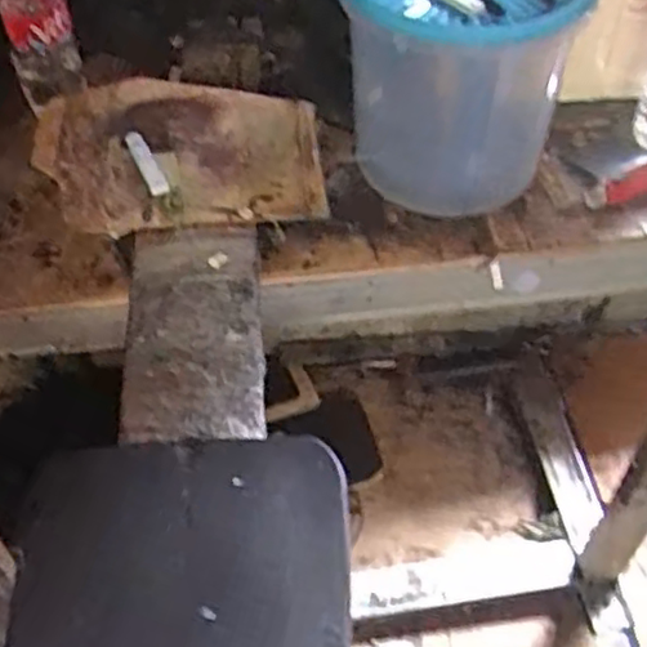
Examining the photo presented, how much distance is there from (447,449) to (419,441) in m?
0.054

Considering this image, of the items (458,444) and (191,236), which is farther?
(458,444)

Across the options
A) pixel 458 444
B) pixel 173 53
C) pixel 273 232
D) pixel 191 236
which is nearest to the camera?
pixel 191 236

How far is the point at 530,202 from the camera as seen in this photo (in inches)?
29.51

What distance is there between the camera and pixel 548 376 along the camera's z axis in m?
1.585

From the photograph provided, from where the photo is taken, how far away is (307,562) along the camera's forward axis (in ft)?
1.608

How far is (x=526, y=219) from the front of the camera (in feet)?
2.406

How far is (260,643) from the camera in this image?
466 millimetres

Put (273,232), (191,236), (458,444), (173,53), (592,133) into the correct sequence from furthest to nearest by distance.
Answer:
(458,444)
(173,53)
(592,133)
(273,232)
(191,236)

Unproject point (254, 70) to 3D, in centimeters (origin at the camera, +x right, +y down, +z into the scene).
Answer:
(-7.2, -26.3, 86.4)

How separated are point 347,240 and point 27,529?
348 mm

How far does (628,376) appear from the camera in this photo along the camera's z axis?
1.541 meters

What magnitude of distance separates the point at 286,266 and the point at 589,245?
263 millimetres

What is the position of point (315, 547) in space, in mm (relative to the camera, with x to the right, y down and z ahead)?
(-5, 131, 494)

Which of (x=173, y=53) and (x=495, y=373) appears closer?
(x=173, y=53)

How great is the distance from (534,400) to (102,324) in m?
1.038

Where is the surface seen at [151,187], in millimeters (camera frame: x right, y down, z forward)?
(-138, -109, 669)

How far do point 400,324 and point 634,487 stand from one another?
602 millimetres

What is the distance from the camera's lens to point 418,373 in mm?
1597

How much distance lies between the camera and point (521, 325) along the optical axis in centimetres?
161.8

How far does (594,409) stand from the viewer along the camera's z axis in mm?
1522

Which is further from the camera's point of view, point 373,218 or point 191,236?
point 373,218

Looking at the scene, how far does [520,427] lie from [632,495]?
0.418 metres
